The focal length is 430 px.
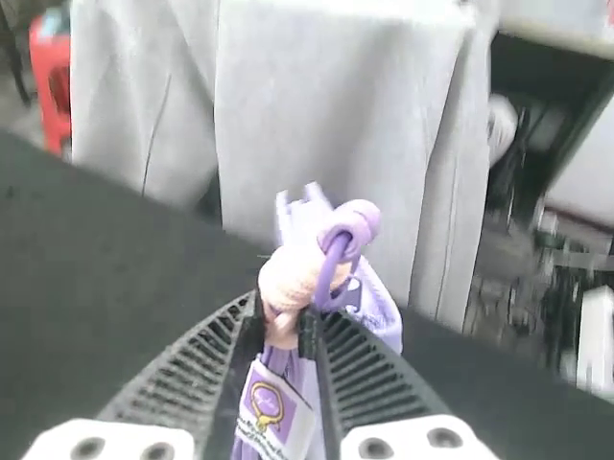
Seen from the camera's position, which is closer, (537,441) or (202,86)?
(537,441)

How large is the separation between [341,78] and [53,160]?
16.42 inches

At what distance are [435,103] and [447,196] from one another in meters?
0.13

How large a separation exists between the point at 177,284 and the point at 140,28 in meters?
0.40

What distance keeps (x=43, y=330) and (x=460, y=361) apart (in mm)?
401

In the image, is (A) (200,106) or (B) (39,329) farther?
(A) (200,106)

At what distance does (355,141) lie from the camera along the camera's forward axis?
592 millimetres

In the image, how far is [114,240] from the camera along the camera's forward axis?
507 millimetres

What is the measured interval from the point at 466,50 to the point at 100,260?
48.3 cm

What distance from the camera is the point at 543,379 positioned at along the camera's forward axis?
41.7 cm

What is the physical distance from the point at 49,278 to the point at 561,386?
528 mm

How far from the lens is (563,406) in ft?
1.30

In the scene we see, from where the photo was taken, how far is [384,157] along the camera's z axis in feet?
1.91

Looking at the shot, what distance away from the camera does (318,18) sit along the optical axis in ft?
1.67

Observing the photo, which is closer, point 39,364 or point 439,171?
point 39,364

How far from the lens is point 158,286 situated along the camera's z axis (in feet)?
1.52

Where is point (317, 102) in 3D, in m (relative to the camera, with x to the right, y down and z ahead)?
(0.003, -0.170, 0.572)

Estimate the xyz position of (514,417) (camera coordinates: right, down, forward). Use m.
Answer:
(0.176, 0.165, 0.383)

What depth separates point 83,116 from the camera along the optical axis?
0.70 metres

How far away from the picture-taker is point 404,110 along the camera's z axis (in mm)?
543

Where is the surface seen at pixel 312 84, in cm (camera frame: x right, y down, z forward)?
(-0.4, -18.8, 55.9)
